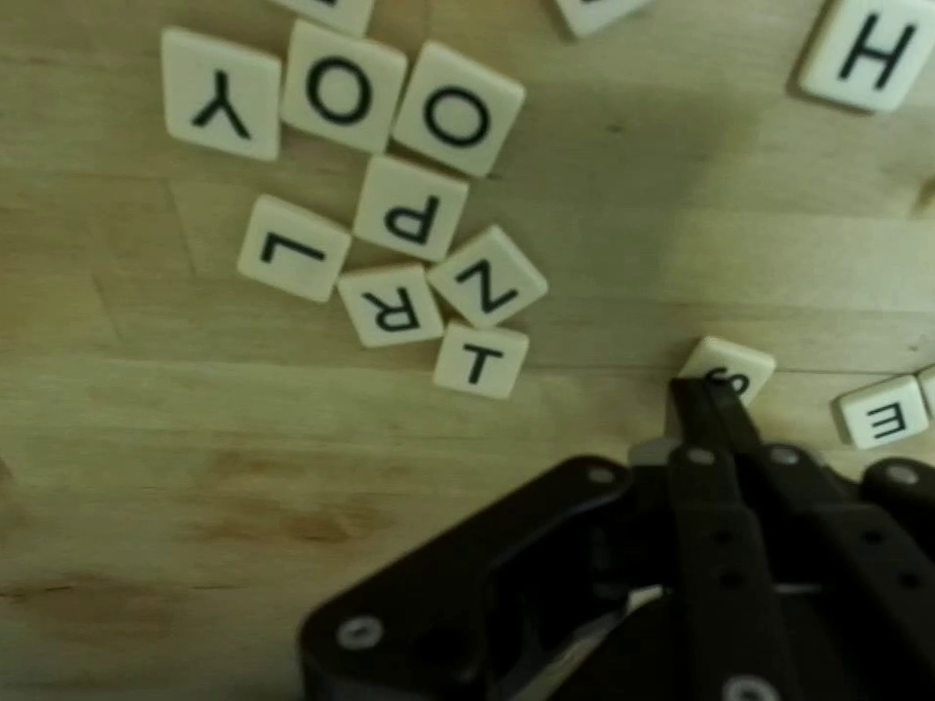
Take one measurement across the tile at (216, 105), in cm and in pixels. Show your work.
Actual size ≈ 1.9 cm
Edge pixels: (207, 146), (232, 43)
Size in the image = √((232 - 207)² + (146 - 43)²) = 106 px
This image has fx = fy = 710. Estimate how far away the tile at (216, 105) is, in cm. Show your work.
Depth = focal length · actual size / size in the image = 710 · 1.9 / 106 = 12.7 cm
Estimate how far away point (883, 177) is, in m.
0.140
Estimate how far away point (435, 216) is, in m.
0.138
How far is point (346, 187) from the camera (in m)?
0.138
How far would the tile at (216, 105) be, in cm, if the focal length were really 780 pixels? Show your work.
Depth = focal length · actual size / size in the image = 780 · 1.9 / 106 = 14.0 cm
